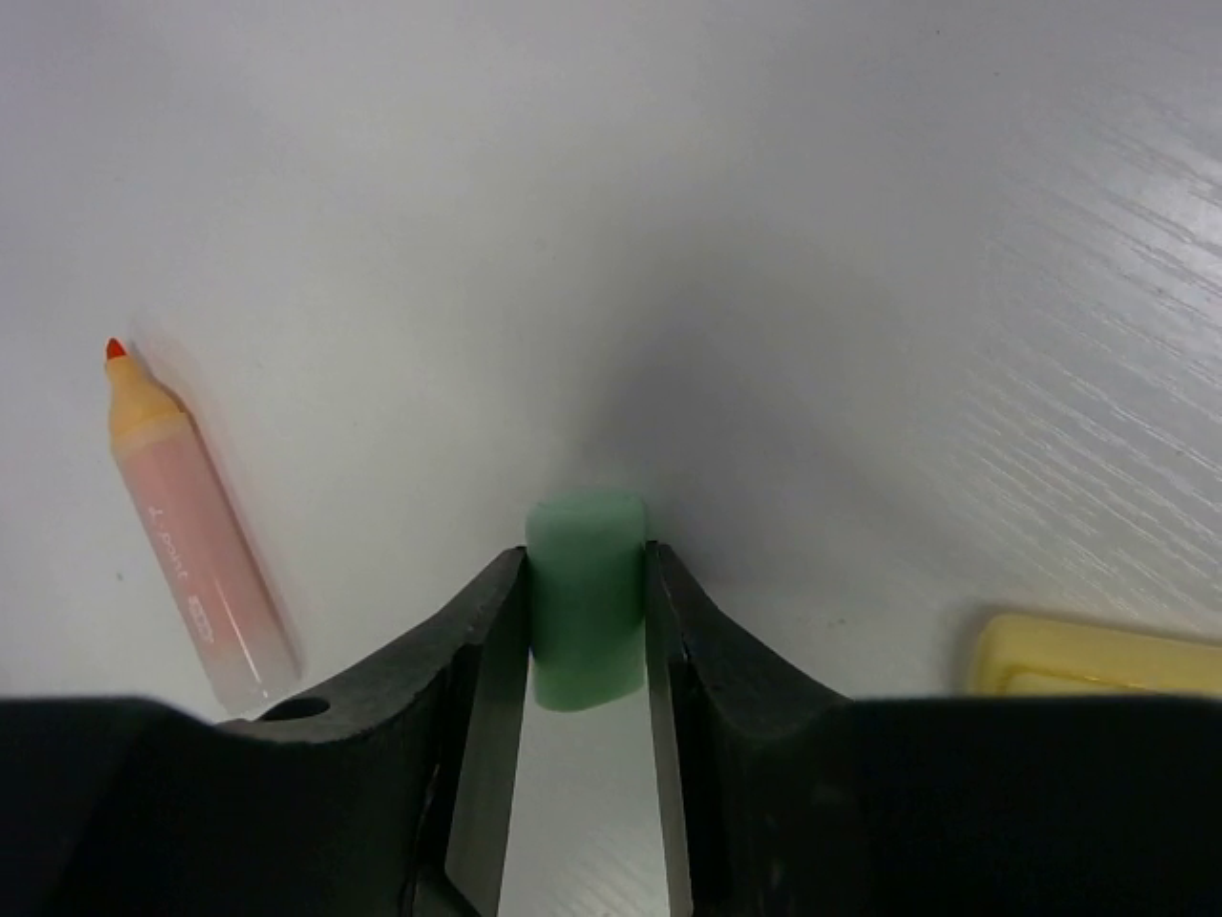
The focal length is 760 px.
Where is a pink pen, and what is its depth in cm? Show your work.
Location: (184, 511)
Opposite edges: (150, 538), (227, 505)
Span in pixels = √((227 − 150)² + (538 − 505)²) = 84 px
Physical span ≈ 2.0 cm
Depth = focal length × physical span / span in pixels = 760 × 2.0 / 84 = 18.1 cm
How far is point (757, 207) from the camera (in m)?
0.13
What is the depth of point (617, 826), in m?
0.17
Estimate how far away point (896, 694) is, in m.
0.14
